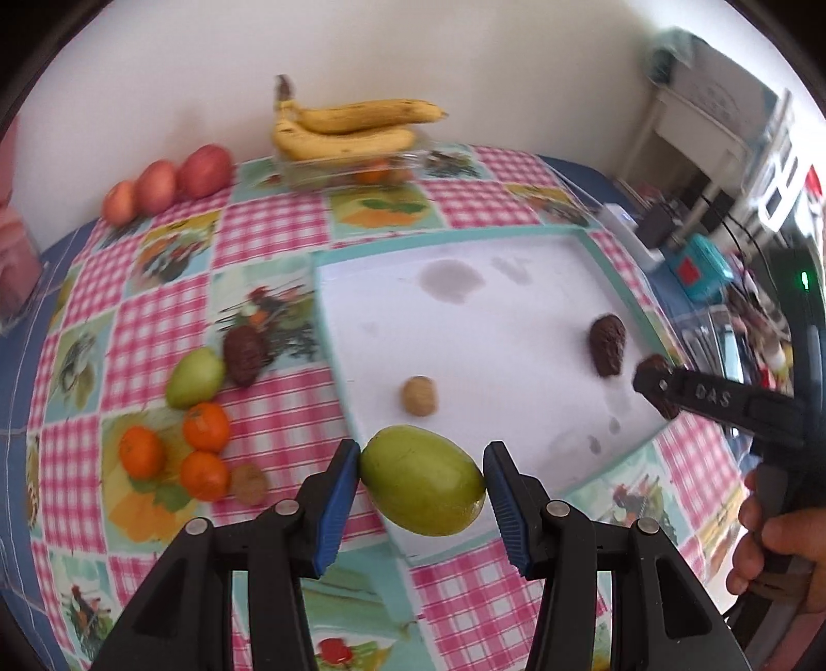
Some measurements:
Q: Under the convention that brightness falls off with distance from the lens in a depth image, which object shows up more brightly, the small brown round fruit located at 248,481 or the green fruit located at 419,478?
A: the green fruit
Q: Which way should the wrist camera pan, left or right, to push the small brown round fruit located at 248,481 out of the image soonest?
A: right
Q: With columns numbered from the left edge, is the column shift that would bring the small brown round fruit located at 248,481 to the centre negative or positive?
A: positive
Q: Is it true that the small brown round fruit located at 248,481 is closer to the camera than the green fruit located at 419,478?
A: no
